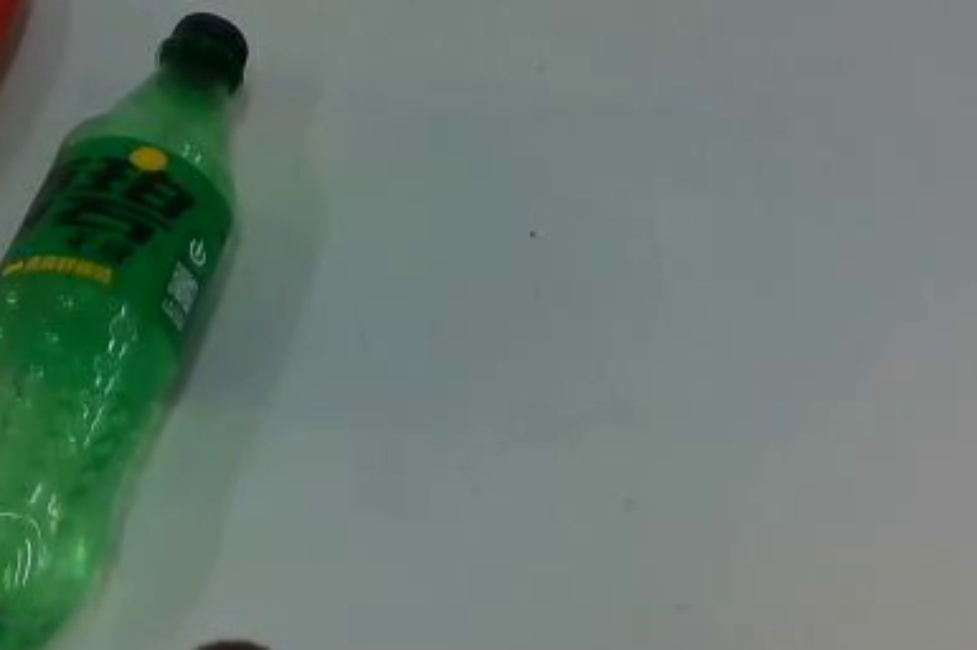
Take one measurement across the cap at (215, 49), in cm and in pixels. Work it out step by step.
True size ≈ 2.7 cm
Opposite edges: (174, 32), (244, 62)
Size in pixels = sqrt((244 - 174)^2 + (62 - 32)^2) = 76 px
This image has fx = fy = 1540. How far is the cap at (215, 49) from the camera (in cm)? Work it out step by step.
Depth = focal length * true size / size in pixels = 1540 * 2.7 / 76 = 54.7 cm
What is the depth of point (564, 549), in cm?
44.7
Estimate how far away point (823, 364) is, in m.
0.49
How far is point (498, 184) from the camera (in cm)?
54.6
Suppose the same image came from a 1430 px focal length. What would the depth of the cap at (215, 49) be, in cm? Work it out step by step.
Depth = focal length * true size / size in pixels = 1430 * 2.7 / 76 = 50.8 cm
